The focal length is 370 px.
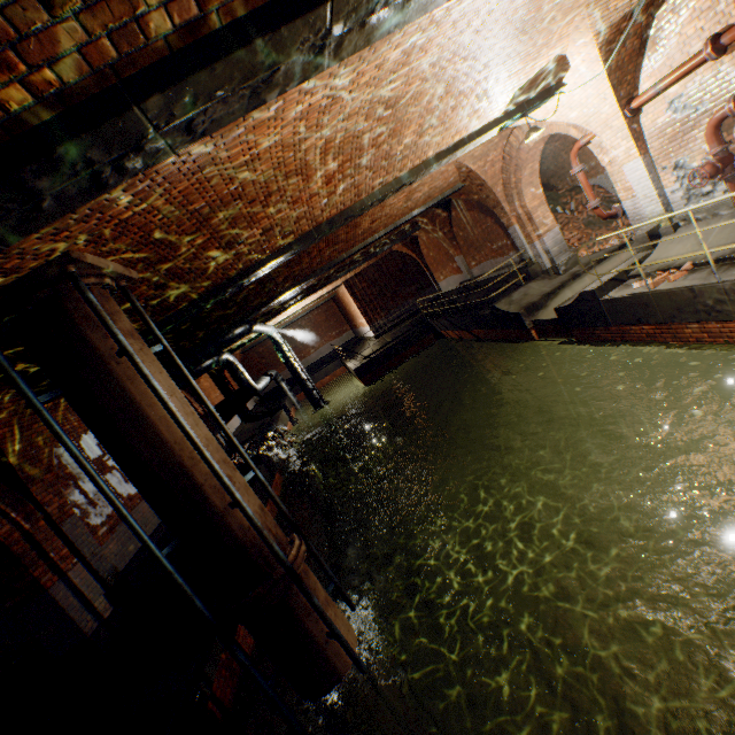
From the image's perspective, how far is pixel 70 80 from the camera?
1.85 m

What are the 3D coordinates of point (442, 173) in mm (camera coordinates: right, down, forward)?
(2236, -5751, 10922)

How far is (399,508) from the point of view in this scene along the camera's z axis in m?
15.4

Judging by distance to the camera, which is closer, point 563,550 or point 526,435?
point 563,550

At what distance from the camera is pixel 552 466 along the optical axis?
12.1m

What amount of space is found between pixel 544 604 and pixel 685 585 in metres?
2.73

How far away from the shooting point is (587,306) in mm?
8789

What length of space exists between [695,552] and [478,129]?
9.60 m

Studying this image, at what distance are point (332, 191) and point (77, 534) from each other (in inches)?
314

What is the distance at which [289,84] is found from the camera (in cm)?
256

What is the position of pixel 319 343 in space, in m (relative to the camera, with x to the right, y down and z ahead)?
(-4.13, -2.04, 31.88)

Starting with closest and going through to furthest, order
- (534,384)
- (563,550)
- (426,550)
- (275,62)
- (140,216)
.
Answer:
(275,62), (140,216), (563,550), (426,550), (534,384)

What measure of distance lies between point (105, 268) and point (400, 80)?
4143 mm

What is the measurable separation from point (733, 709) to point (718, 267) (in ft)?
23.1

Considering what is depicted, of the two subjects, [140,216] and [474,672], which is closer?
[140,216]

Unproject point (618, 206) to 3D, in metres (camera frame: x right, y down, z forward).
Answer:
(6.63, -4.26, 9.70)

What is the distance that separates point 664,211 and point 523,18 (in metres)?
5.78

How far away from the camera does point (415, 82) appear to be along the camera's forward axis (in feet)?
15.5

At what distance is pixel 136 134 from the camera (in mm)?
2182

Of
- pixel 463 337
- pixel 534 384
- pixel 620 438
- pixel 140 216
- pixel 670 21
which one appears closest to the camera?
pixel 140 216

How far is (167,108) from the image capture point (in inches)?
84.0

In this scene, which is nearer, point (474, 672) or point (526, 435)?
point (474, 672)

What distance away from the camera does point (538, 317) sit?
450 inches
